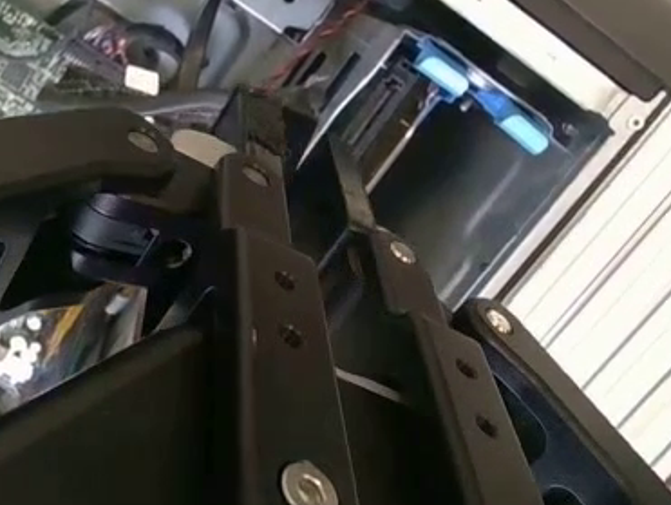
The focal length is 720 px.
> What's the depth of point [160, 417] in this frame? In centimetres, please.
7.4 cm
> Checking: how far is point [58, 442] from my camera right now? In centimetres, please.
6.5 cm
> Give an estimate of the distance between point [594, 281] and point [516, 228]. In centimetres, please.
22.1 cm
